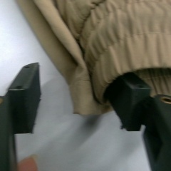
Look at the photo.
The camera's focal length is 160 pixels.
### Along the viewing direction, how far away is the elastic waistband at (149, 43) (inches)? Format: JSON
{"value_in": 3.5}

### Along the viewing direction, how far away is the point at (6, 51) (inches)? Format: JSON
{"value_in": 4.4}

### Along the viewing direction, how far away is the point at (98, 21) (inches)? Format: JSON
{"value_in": 3.8}

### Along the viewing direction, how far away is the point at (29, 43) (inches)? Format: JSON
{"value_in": 4.7}

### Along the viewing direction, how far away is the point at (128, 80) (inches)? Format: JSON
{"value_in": 3.5}

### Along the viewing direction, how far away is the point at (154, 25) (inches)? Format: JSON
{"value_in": 3.6}

